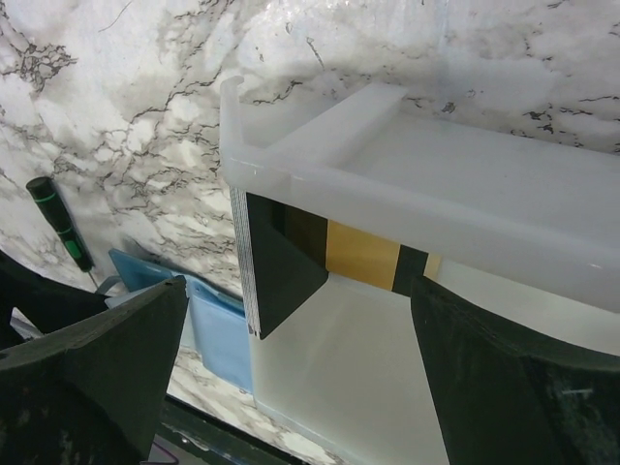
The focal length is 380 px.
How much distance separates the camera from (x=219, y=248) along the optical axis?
0.820 ft

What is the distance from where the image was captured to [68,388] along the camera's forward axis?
0.078m

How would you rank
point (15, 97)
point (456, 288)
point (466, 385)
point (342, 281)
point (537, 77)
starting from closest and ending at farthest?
point (466, 385), point (537, 77), point (456, 288), point (342, 281), point (15, 97)

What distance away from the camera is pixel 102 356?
0.295ft

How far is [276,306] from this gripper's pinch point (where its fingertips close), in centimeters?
2.4

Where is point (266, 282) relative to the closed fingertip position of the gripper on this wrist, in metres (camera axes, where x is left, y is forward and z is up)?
(0.013, 0.006, 0.000)

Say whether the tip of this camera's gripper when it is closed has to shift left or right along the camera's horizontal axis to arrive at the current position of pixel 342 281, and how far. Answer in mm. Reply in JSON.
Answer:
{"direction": "right", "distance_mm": 21}

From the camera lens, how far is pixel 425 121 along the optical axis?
0.138m

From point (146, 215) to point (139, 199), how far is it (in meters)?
0.013

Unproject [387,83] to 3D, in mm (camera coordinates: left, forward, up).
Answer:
(-28, 142, 57)

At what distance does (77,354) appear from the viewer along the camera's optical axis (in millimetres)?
81

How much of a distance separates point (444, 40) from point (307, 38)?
5.2cm

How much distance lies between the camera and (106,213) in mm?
300

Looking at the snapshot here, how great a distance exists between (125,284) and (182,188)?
0.138 metres

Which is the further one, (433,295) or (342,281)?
(342,281)

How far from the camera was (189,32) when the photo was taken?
0.564ft

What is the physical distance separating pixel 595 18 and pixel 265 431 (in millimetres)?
400

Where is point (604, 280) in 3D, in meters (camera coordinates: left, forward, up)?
(-0.051, 0.066, -0.008)

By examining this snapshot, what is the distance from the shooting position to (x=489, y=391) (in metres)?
0.084

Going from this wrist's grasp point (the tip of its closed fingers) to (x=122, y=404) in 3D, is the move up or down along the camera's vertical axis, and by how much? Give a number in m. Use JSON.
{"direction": "down", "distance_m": 0.025}

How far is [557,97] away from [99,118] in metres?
0.246

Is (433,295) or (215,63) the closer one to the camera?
(433,295)

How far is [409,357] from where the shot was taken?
0.684 feet

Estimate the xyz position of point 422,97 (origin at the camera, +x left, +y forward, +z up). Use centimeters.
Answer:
(-4.0, 13.8, 5.0)

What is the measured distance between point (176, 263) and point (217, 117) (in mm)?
137

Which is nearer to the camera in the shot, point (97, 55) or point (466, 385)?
point (466, 385)

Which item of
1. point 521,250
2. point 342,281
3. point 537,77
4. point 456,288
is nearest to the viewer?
point 521,250
